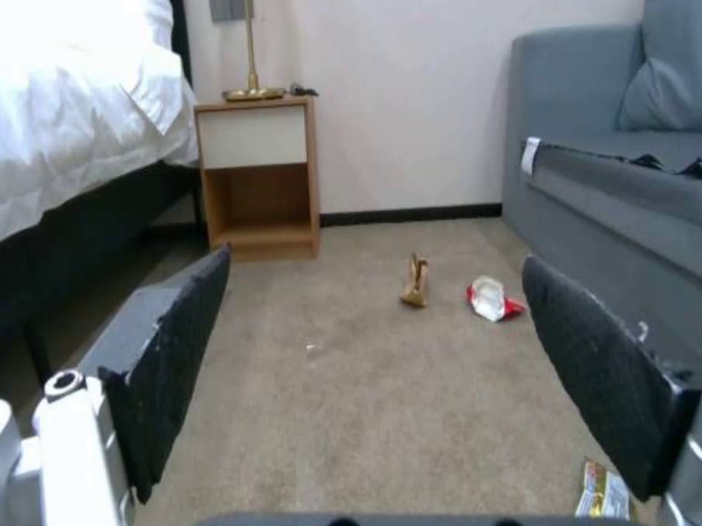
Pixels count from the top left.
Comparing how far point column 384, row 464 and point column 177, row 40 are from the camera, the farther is point column 177, row 40.
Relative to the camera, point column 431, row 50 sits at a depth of 1.57 m.
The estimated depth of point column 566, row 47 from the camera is 1.45 m.
